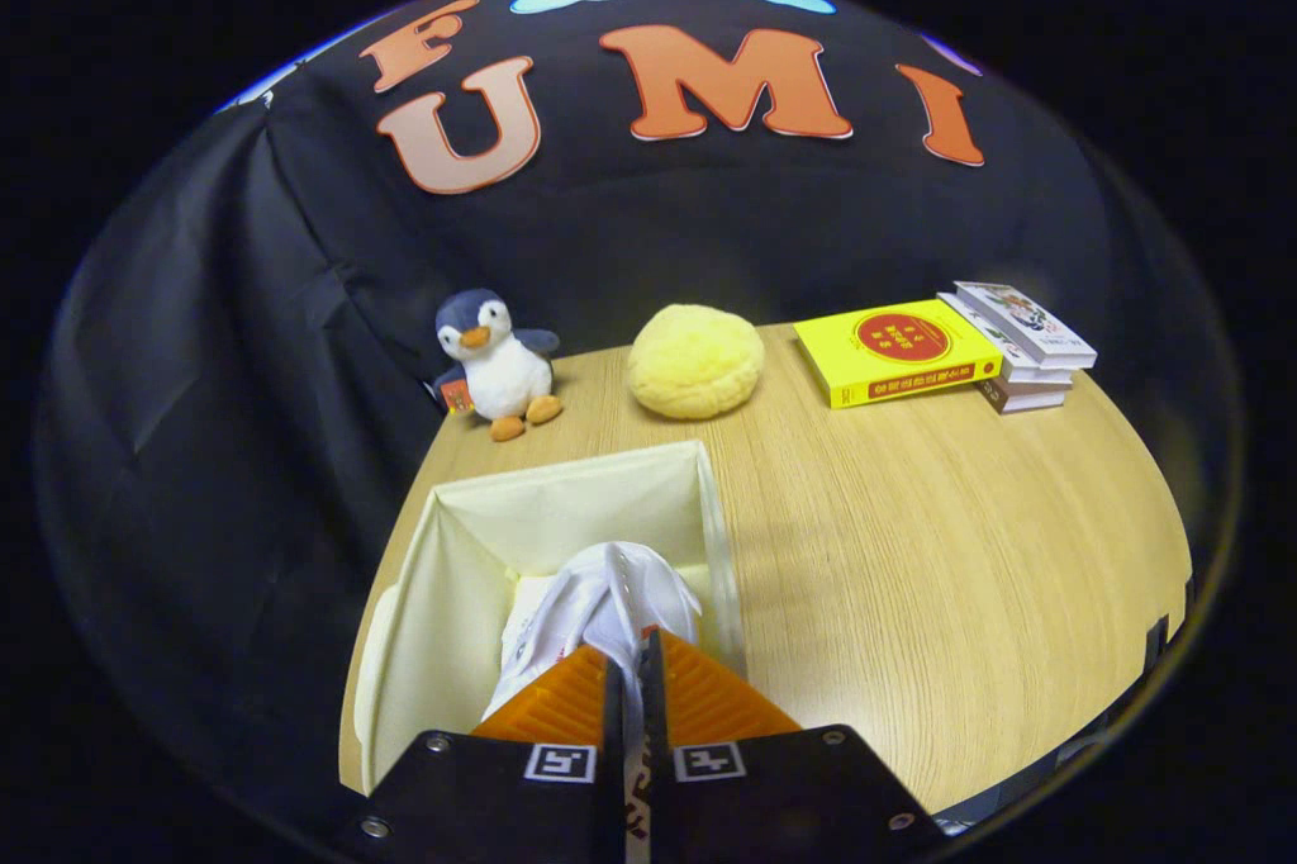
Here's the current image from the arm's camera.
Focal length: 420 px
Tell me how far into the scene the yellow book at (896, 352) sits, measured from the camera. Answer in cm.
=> 42.4cm
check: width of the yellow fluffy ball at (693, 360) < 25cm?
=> Yes
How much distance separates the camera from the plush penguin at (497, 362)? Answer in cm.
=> 49.4cm
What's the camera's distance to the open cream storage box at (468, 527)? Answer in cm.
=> 28.7cm
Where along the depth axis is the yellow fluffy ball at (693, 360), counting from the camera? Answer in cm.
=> 42.1cm
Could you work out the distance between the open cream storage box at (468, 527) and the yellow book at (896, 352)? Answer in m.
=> 0.516m
